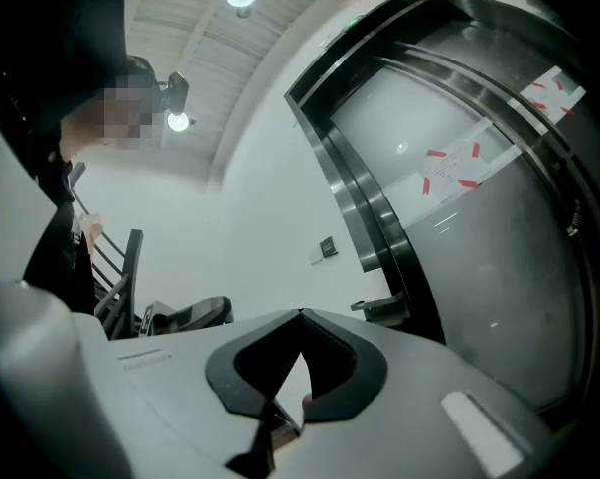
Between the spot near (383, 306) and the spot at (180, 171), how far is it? ~5.37 m
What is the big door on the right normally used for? It is used to go in or out of a room or building.
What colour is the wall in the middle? The wall is white.
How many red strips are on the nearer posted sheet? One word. Four
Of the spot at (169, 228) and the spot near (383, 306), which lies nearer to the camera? the spot near (383, 306)
